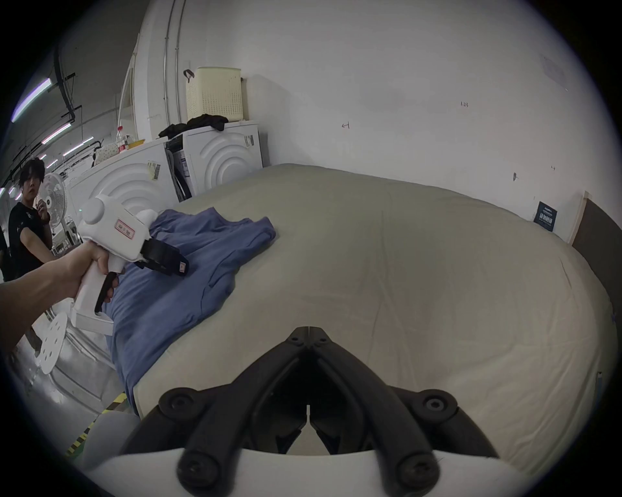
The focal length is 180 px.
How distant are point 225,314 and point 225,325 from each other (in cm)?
1.8

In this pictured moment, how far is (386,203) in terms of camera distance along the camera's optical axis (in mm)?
525

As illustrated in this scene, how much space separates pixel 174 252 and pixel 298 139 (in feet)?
3.664

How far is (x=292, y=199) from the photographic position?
573mm

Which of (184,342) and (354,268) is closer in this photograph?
(184,342)

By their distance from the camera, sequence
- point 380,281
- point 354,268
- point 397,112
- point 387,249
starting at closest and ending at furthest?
point 380,281
point 354,268
point 387,249
point 397,112

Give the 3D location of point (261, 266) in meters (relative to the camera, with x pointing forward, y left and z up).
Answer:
(0.317, 0.087, -0.031)

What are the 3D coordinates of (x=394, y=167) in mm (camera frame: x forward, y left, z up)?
(873, -454, 443)

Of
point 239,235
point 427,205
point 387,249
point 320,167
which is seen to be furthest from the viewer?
point 320,167

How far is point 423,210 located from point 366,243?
0.957 ft

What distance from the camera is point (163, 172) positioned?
654 millimetres

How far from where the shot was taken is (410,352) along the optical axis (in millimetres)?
172

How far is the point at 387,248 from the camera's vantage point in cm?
33.5

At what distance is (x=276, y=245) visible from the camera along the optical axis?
0.366 metres

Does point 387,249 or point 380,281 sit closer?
point 380,281

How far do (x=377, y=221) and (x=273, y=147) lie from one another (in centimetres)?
114.9

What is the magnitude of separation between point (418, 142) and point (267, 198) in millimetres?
798

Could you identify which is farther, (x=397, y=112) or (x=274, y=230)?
(x=397, y=112)

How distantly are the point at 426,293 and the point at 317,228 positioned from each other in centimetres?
25.9

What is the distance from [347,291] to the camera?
259 mm

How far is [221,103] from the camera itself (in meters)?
0.912

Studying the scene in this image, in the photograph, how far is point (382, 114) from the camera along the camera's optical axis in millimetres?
751

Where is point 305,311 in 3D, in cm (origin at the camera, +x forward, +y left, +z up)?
(23.5, 0.8, -8.3)
